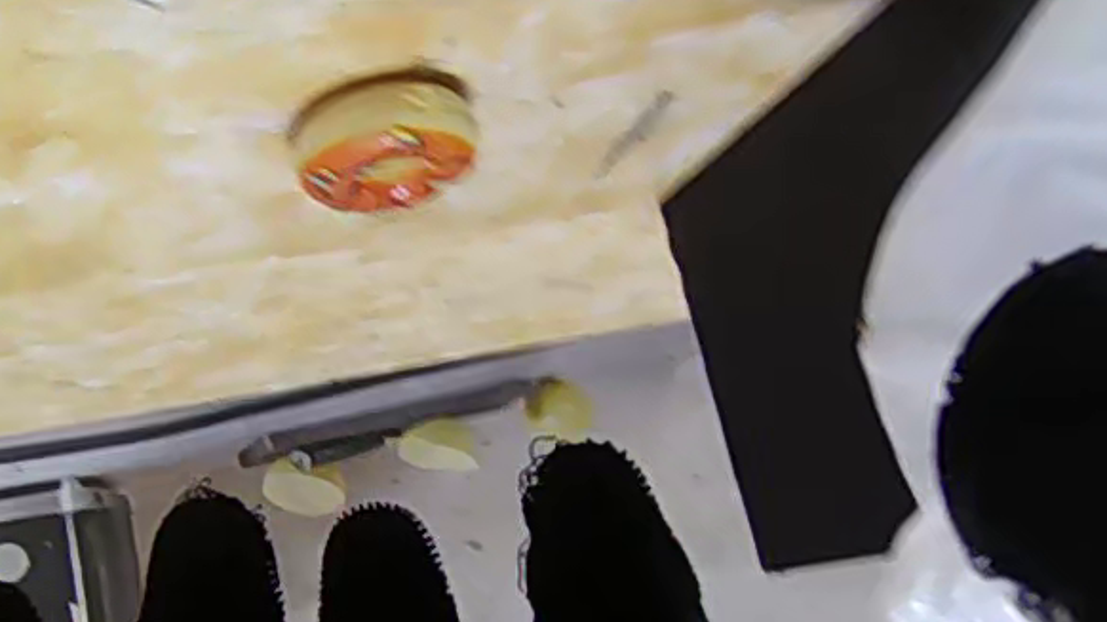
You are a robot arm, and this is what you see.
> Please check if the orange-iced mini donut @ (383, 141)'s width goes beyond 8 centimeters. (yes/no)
No.
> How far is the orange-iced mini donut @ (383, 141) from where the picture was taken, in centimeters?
25.7
